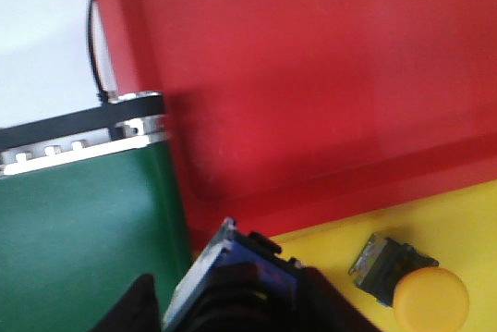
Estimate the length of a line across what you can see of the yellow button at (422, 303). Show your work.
Actual span ~ 3.7 cm
Edges: (393, 303), (468, 303)
Apparent span = 468 - 393 = 75 px
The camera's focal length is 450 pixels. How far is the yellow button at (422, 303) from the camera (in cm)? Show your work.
Distance = focal length * actual span / apparent span = 450 * 3.7 / 75 = 22.2 cm
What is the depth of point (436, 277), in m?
0.231
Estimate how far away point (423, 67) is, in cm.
29.1
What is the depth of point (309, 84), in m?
0.289
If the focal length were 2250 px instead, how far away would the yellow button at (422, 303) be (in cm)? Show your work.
Distance = focal length * actual span / apparent span = 2250 * 3.7 / 75 = 111.0 cm
